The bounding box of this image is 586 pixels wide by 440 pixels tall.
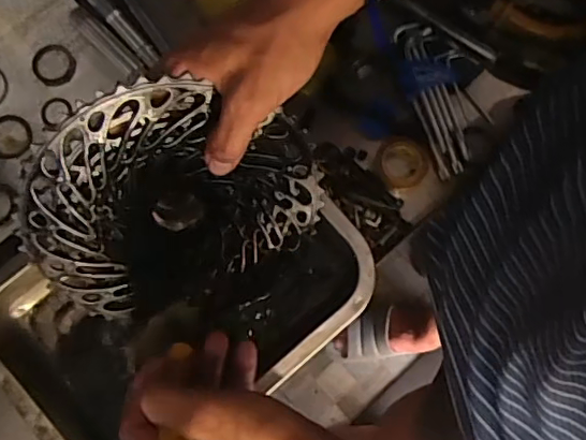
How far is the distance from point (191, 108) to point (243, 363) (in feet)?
0.558

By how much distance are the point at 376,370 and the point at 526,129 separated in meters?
0.998

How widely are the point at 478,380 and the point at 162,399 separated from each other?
30.1 cm

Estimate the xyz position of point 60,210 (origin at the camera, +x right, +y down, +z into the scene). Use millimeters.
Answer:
(-146, -6, 376)

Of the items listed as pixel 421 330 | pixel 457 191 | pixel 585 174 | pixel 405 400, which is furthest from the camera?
pixel 421 330

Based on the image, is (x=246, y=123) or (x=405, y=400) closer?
(x=246, y=123)

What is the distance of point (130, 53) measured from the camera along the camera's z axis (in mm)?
488

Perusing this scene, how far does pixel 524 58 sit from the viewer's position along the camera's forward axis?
48.8 cm

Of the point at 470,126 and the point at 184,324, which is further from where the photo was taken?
the point at 470,126

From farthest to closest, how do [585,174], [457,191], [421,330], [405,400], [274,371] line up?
1. [421,330]
2. [405,400]
3. [457,191]
4. [274,371]
5. [585,174]

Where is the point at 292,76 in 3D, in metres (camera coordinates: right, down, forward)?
(0.000, -0.080, 0.336)

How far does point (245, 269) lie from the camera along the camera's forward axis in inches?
18.35

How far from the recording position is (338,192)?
18.28 inches

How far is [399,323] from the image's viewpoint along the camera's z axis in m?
1.299

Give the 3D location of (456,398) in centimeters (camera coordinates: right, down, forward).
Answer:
(15.0, 16.4, 55.0)

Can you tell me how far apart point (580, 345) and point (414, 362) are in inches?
40.98

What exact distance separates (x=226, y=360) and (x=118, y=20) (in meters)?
0.291

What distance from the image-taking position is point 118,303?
428 millimetres

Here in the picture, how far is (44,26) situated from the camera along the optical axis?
501 mm

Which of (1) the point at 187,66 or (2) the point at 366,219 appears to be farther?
(2) the point at 366,219

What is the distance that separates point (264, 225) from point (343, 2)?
0.167m

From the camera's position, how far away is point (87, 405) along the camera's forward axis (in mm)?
445

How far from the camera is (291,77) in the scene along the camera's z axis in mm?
336
